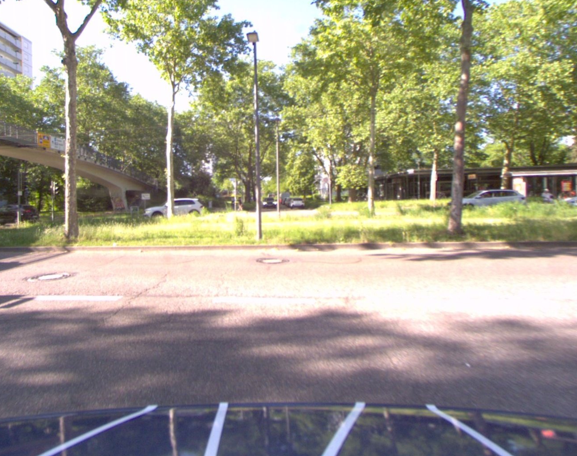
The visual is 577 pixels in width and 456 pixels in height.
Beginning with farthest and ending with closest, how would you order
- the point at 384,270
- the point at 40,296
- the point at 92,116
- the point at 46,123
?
the point at 92,116, the point at 46,123, the point at 384,270, the point at 40,296

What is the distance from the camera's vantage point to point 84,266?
9.78 m

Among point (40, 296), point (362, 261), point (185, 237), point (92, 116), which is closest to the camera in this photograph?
point (40, 296)

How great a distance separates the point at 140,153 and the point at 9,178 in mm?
18246

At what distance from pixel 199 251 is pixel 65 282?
13.7 feet

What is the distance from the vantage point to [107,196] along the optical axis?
160 ft

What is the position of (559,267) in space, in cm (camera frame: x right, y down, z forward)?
(543, 76, 945)

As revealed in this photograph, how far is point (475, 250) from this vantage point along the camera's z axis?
11421mm

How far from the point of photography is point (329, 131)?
43.4m

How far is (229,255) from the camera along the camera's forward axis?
37.9 ft

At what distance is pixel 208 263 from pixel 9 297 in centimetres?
454

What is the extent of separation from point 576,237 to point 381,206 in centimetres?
2580

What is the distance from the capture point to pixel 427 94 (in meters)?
37.3

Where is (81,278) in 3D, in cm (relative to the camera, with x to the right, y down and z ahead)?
(-457, 110, 829)

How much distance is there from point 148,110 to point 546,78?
5038 centimetres

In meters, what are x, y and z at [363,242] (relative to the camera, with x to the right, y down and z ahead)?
(1.95, 0.38, 11.92)

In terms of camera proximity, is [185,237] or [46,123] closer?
[185,237]

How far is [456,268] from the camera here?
951cm

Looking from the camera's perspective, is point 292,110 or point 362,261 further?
point 292,110

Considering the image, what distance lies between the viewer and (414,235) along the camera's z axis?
12971 millimetres

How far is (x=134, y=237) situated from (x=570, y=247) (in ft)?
40.4

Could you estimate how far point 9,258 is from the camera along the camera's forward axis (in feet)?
36.6

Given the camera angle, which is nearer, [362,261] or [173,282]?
[173,282]
